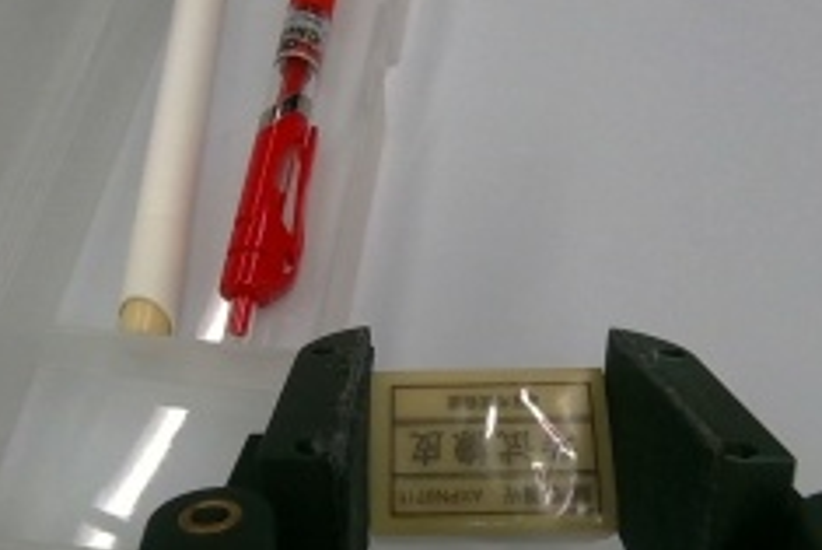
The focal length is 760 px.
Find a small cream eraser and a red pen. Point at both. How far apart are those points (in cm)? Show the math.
Small cream eraser: pixel (491, 453), depth ≈ 9.1 cm
Red pen: pixel (267, 243), depth ≈ 17.0 cm
Gap across the image ≈ 5.6 cm
Depth gap = 17.0 - 9.1 = 7.9 cm
Total distance = √(gap across the image² + depth gap²) = √(5.6² + 7.9²) = 9.7 cm
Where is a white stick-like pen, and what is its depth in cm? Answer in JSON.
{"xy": [173, 152], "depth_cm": 18.3}
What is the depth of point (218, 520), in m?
0.07
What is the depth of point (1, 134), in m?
0.20
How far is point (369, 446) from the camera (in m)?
0.09
